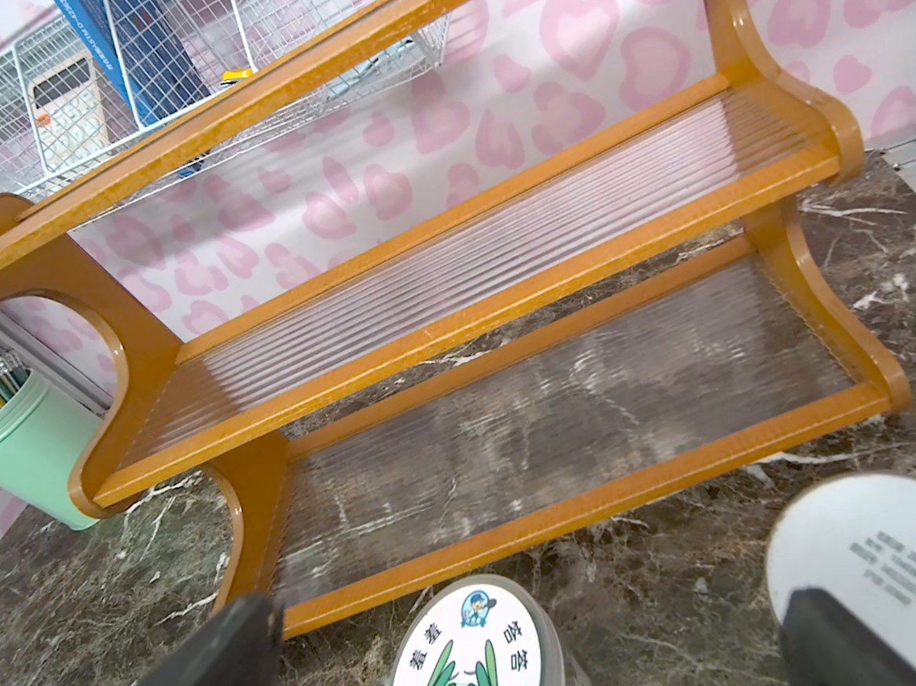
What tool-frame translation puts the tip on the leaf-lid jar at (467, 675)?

left by 2.6 centimetres; down by 15.4 centimetres; forward by 8.6 centimetres

